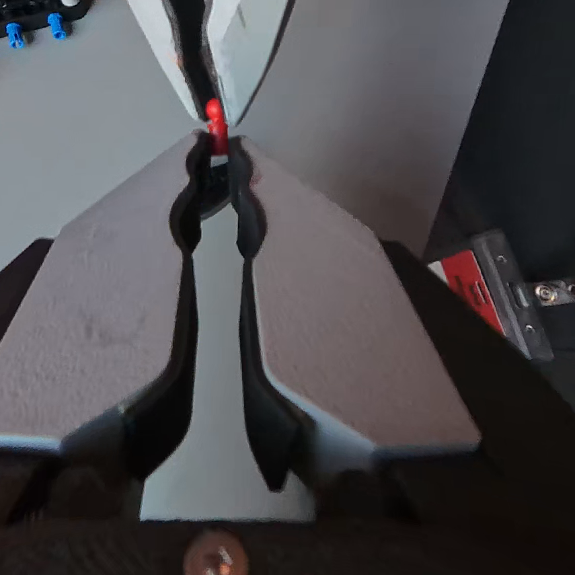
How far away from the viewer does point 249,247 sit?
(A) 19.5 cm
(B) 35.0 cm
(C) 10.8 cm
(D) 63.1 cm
C

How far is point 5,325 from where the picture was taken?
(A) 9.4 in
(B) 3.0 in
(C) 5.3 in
B

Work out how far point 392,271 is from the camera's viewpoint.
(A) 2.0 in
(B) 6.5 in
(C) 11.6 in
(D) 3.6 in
D

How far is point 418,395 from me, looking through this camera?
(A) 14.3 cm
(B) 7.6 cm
B

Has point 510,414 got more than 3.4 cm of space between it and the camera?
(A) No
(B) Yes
B

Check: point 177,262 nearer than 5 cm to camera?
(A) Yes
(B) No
B

